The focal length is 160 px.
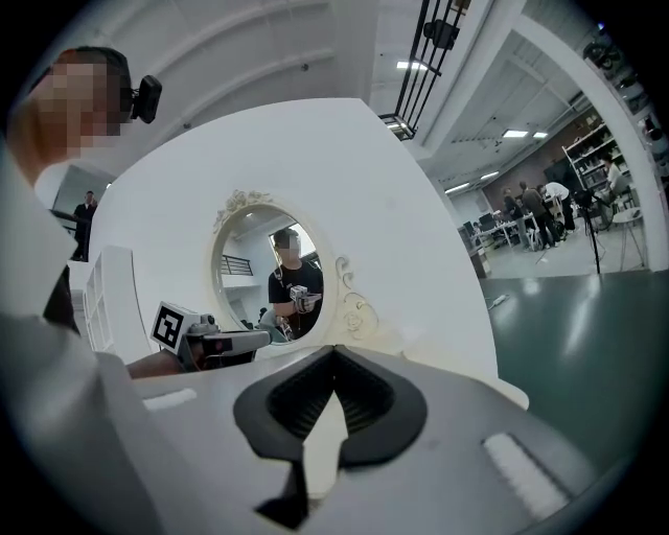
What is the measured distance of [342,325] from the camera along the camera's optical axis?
53.4 centimetres

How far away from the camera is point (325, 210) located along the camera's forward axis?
1.897 feet

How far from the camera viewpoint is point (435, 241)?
0.572 metres

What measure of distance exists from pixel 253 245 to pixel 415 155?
2838 millimetres

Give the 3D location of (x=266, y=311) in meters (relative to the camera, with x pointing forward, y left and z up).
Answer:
(0.600, 0.276, -0.183)

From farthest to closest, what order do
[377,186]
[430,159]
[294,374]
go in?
1. [430,159]
2. [377,186]
3. [294,374]

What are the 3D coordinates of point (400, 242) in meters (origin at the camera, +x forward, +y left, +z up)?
(0.568, -0.253, 0.091)

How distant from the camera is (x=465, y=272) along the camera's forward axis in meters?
0.560

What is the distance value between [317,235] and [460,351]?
758 mm

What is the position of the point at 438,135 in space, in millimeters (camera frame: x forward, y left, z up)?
(1769, -1634, 2061)

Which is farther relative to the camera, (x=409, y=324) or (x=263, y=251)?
(x=263, y=251)

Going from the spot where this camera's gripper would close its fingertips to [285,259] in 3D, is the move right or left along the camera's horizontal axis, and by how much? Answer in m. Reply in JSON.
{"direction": "left", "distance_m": 0.182}

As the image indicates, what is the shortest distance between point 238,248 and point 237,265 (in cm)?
7.7

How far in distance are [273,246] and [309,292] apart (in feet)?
0.782

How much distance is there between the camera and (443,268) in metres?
0.560

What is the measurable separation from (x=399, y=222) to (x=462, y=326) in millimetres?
512

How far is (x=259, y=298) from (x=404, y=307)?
563mm

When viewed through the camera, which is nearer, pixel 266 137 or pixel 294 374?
pixel 294 374

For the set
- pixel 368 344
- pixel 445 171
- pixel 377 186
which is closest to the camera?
pixel 368 344

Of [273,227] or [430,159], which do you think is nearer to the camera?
[273,227]

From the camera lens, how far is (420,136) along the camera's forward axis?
2015 mm

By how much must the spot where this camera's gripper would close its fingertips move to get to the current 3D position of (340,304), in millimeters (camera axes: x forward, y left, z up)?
(432, -29, -78)

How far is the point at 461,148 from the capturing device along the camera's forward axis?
2103mm

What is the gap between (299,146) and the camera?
0.622 metres

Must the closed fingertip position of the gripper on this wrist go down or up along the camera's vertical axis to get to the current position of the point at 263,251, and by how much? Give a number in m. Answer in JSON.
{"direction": "up", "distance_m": 0.117}

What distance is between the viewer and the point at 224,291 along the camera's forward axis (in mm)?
598

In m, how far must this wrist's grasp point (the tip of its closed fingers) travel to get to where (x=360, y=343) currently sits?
0.482
